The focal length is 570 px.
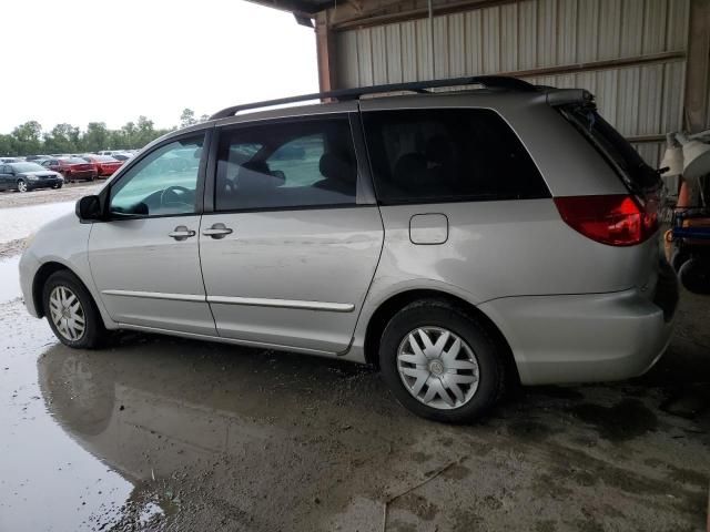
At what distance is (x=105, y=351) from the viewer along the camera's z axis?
4.47 metres

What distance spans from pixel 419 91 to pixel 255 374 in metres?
2.10

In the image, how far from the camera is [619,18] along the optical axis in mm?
9398

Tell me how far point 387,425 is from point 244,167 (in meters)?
1.71

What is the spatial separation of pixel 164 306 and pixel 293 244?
1228 millimetres

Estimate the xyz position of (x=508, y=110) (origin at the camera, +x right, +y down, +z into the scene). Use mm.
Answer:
(730, -740, 2719)

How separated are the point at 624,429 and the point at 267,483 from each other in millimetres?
1766

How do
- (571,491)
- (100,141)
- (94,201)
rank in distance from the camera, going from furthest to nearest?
(100,141) > (94,201) > (571,491)

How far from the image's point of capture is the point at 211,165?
3.53 metres

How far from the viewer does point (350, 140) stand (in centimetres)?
308

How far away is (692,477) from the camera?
2.44 m

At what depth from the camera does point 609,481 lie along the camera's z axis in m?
2.45

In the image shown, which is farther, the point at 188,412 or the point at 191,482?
the point at 188,412

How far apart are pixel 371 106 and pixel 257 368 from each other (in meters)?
1.94

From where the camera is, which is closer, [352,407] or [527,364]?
[527,364]

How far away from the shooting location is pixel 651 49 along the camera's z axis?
9.34 metres

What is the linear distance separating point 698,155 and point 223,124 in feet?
14.9

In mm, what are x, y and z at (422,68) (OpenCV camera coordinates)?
(1293, -3815, 11031)

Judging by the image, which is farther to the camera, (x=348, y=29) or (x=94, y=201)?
(x=348, y=29)

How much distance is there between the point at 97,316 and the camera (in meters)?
4.37

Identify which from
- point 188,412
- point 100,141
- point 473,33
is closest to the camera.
point 188,412

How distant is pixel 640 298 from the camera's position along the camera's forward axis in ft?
8.39

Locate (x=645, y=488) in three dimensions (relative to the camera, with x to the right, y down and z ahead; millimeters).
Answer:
(1209, 927, 2387)
